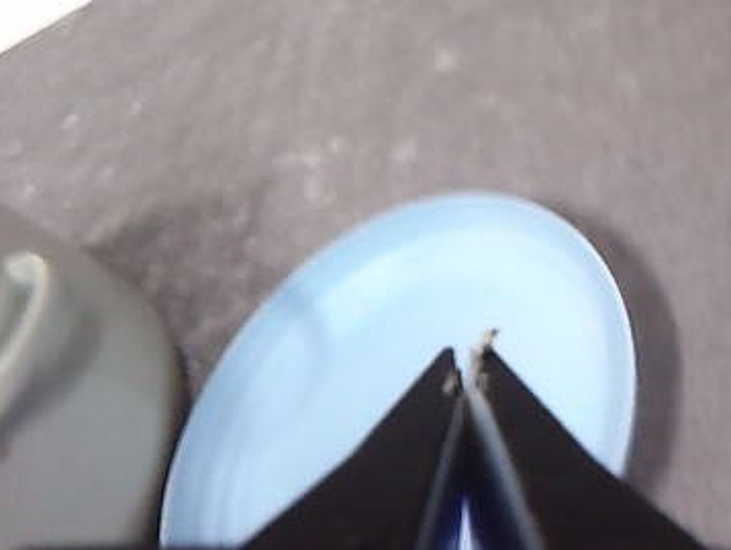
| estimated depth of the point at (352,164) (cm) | 49.0 |
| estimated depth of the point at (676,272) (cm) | 33.0 |
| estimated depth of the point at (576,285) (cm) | 34.3 |
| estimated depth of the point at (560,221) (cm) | 34.2 |
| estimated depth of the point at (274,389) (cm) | 41.3 |
